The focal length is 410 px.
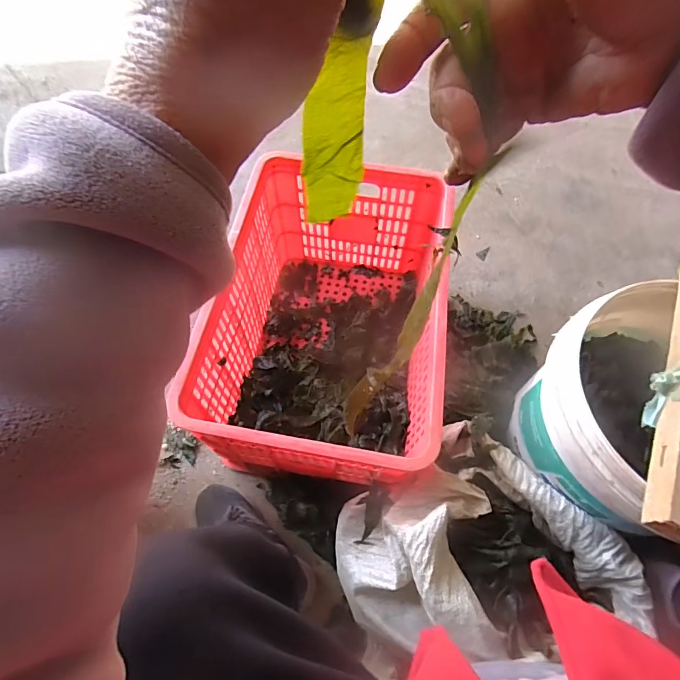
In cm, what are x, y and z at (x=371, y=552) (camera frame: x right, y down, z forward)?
(4.6, 30.6, 59.5)

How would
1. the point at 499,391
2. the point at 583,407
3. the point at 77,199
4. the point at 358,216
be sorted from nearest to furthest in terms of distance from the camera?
the point at 77,199, the point at 583,407, the point at 499,391, the point at 358,216

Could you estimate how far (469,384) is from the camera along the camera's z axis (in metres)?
0.71

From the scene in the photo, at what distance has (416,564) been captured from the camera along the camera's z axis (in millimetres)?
487

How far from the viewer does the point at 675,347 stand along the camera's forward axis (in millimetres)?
477

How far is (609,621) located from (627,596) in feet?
1.03

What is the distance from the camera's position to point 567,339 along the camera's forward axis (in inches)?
20.35

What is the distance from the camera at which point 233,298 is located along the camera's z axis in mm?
669

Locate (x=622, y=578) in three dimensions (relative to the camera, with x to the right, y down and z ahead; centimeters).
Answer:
(36.5, 30.9, 53.5)

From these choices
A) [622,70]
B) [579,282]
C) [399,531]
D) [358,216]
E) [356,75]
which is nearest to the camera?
[622,70]

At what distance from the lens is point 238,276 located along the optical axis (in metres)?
0.69

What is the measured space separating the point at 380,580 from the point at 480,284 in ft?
2.27

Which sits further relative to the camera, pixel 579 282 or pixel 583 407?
pixel 579 282

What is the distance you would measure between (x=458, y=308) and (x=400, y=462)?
54.1 cm

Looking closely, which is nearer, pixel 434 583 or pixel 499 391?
pixel 434 583

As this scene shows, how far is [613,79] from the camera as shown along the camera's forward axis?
0.16m

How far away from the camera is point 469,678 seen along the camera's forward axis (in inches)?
11.00

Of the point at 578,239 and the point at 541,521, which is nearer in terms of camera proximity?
the point at 541,521

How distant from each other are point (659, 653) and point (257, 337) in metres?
0.73

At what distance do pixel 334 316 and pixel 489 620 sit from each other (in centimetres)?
60.7

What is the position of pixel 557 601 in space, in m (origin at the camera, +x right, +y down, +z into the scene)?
(0.170, 0.204, 0.323)

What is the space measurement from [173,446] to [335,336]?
385 mm

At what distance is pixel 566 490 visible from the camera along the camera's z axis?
0.56 meters
